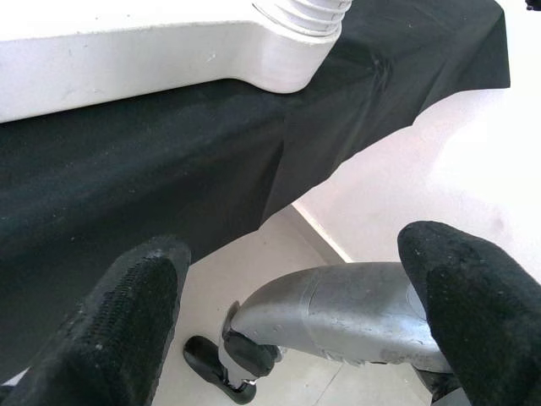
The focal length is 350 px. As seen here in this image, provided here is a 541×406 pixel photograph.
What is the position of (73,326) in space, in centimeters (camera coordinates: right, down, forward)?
(-3.7, 2.3, 6.3)

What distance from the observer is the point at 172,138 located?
0.604 feet

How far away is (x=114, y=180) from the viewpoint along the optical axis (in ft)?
0.536

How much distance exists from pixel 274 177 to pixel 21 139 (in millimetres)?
164

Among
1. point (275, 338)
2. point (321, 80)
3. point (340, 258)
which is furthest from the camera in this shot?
point (340, 258)

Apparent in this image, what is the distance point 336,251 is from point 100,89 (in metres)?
0.977

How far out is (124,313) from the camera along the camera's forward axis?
0.217 ft

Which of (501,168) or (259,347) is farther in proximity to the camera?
(501,168)

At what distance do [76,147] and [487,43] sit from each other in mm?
607

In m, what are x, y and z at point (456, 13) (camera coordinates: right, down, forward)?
(0.239, -0.244, 0.440)

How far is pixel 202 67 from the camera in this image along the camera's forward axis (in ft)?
0.646

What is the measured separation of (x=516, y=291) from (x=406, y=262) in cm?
3.6

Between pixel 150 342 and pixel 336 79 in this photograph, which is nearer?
pixel 150 342

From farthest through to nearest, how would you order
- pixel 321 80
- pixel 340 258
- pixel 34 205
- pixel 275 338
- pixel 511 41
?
pixel 340 258
pixel 511 41
pixel 275 338
pixel 321 80
pixel 34 205

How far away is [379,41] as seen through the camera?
32.2 centimetres

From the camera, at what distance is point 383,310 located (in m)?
0.294

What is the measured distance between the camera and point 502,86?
22.30 inches

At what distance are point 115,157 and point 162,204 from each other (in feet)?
0.116

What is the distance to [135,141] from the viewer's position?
17.6 centimetres

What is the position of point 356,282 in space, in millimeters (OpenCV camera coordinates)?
(80, 76, 324)

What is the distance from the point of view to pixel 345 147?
14.09 inches

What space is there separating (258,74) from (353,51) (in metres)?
0.126

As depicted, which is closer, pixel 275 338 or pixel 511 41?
pixel 275 338
